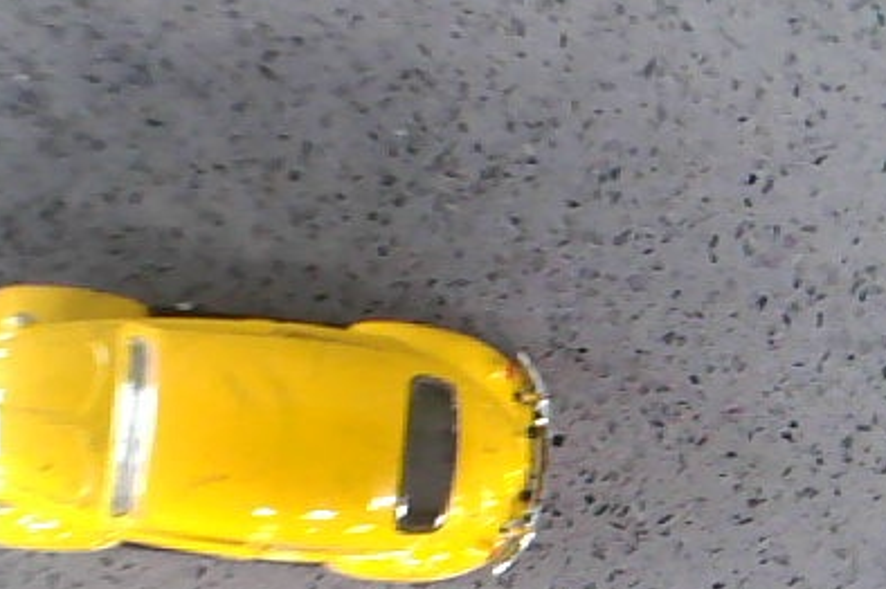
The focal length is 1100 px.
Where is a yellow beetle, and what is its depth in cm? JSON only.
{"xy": [374, 450], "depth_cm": 18.1}
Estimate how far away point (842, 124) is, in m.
0.216
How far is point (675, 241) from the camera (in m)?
0.216
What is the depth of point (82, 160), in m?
0.218
